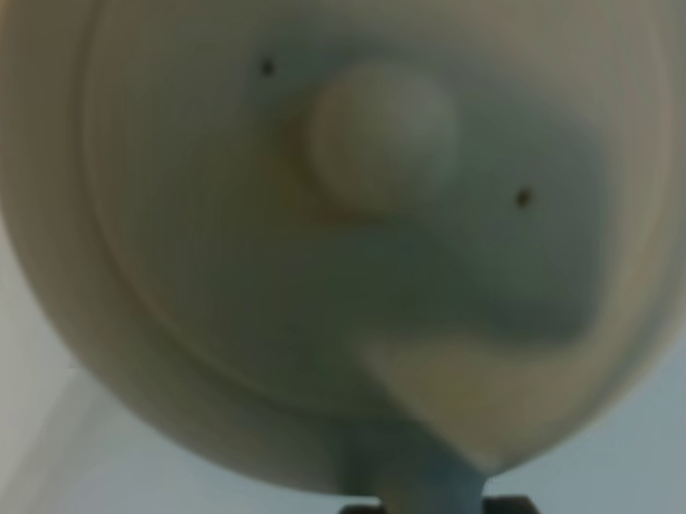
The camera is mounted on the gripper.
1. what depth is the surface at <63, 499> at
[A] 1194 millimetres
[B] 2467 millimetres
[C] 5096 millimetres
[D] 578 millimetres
D
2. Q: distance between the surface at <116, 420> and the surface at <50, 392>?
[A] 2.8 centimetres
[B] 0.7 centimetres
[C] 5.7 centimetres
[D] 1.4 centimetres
C
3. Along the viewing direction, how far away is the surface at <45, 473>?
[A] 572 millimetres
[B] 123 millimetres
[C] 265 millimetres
A
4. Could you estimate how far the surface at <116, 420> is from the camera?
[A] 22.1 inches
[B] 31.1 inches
A
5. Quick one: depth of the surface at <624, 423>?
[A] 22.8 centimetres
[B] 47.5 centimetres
B
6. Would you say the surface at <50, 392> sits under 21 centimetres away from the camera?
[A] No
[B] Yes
A
